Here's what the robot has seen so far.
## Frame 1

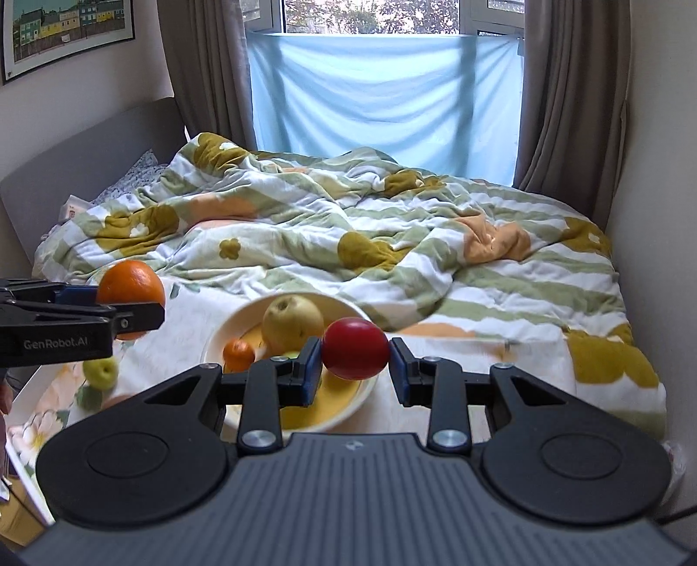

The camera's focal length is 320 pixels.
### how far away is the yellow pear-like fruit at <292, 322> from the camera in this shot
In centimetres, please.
33.1 centimetres

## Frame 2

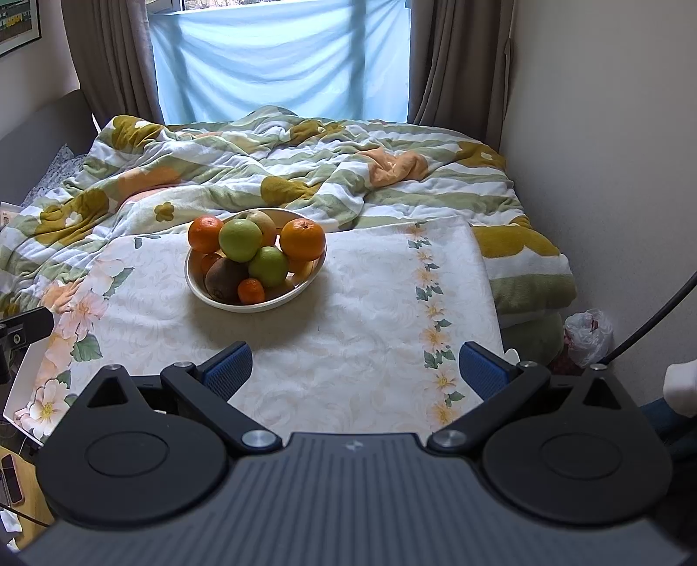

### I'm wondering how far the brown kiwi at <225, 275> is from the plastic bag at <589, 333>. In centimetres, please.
81.4 centimetres

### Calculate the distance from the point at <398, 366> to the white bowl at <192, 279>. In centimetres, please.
28.3 centimetres

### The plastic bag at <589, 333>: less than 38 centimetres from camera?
No

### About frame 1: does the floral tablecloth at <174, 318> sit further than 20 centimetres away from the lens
Yes

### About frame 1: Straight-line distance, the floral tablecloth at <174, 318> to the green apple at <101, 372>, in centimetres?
14.4 centimetres

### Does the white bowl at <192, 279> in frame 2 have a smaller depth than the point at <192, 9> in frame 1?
Yes

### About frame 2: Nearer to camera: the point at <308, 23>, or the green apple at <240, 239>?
The green apple at <240, 239>

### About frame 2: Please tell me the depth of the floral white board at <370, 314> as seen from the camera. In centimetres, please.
39.6 centimetres

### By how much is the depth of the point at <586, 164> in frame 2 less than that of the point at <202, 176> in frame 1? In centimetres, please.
37.4 centimetres

